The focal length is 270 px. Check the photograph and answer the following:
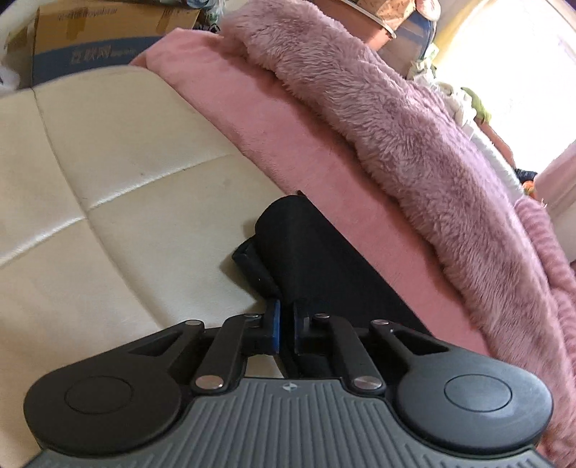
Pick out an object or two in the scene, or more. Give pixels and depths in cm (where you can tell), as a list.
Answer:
- pink sheet (252, 118): 25.7 cm
- pants (310, 259)

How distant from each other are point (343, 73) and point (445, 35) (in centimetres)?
195.2

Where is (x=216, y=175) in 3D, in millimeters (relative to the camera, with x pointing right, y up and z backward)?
(-59, 54, -212)

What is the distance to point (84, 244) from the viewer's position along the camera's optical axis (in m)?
0.126

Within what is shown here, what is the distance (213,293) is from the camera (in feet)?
0.512

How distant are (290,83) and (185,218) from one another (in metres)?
0.194

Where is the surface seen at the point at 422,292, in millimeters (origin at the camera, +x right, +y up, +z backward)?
(140, -54, -252)

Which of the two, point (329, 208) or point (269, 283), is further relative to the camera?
point (329, 208)

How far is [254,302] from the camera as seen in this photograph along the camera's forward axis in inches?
6.51

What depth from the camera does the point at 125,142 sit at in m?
0.181

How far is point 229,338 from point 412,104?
0.276m

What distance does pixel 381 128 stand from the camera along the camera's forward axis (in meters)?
0.237

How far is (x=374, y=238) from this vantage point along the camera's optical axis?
0.252 meters

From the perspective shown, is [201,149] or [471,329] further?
[471,329]

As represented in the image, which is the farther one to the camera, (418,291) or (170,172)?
(418,291)

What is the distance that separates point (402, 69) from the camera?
1473mm

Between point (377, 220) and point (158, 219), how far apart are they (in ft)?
0.650

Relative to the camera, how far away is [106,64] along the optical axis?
0.628 meters
